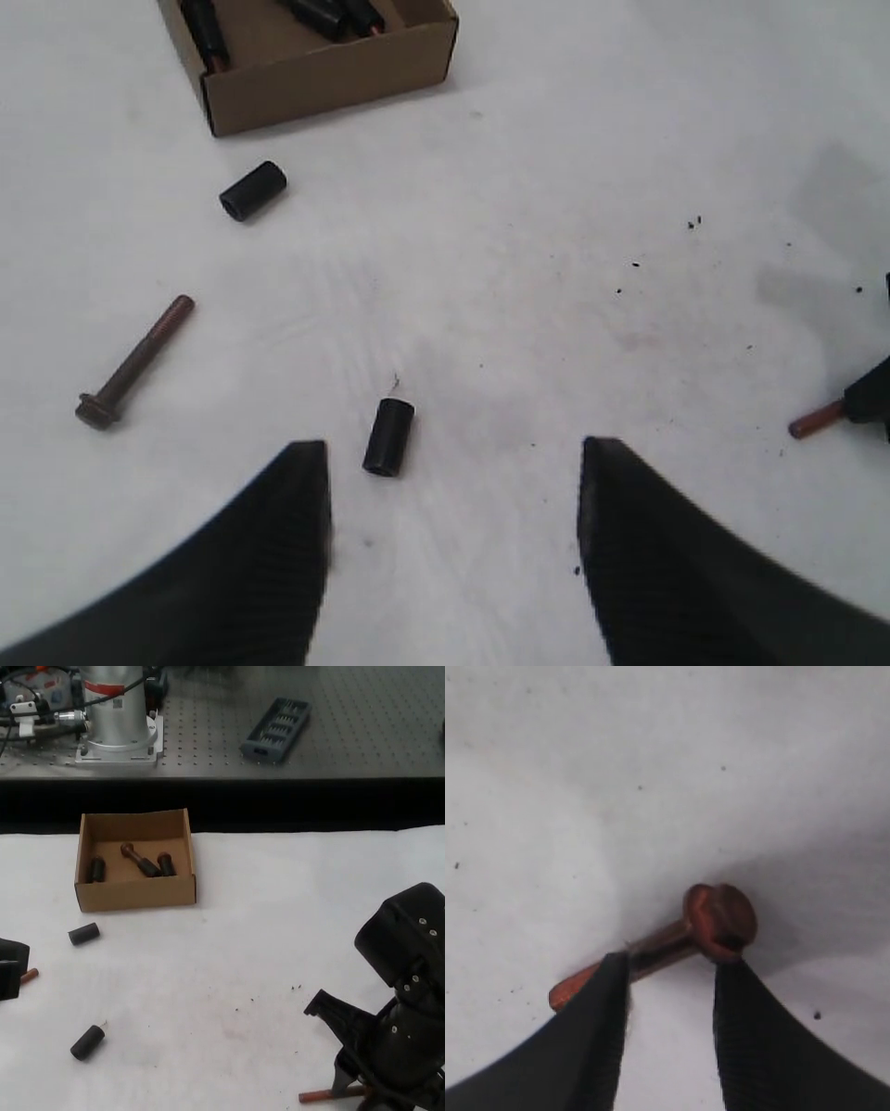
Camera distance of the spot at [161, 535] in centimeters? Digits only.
29.8
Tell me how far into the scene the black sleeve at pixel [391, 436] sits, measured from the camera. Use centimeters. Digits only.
31.8
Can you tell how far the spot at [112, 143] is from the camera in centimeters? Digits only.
37.8
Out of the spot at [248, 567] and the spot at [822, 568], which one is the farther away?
spot at [822, 568]
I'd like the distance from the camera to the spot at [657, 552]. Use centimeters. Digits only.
8.2
